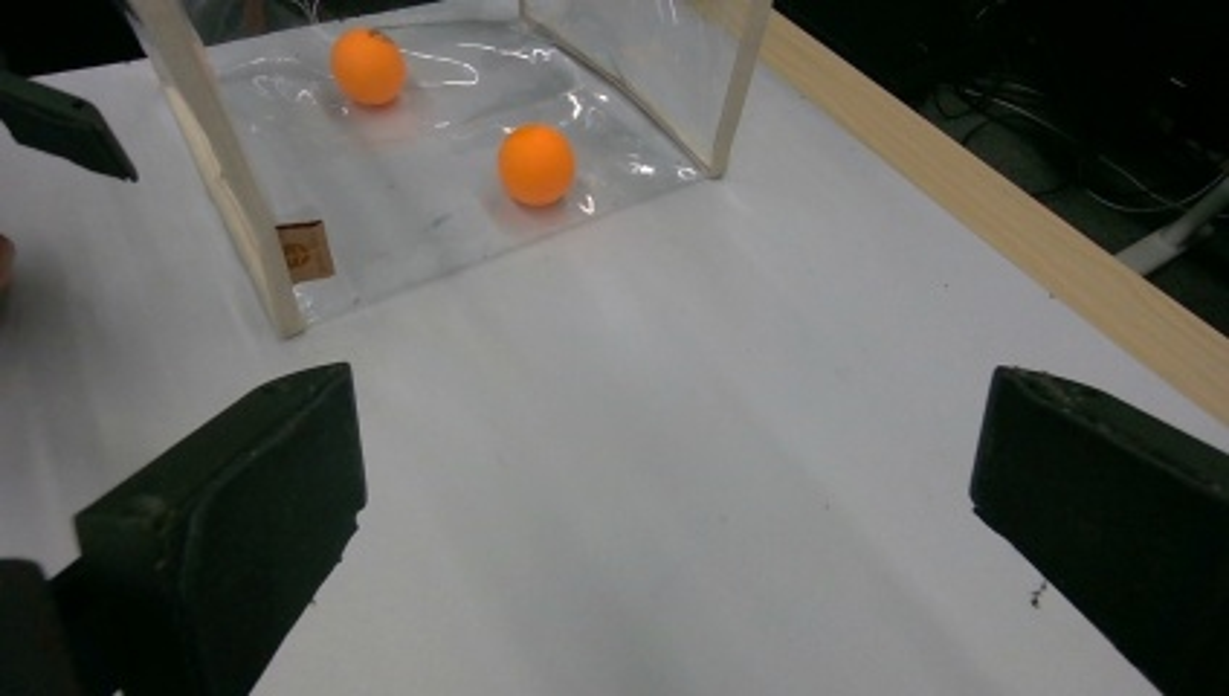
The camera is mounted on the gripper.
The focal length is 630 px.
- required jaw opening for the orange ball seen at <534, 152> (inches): 1.4
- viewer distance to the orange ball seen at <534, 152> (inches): 12.3
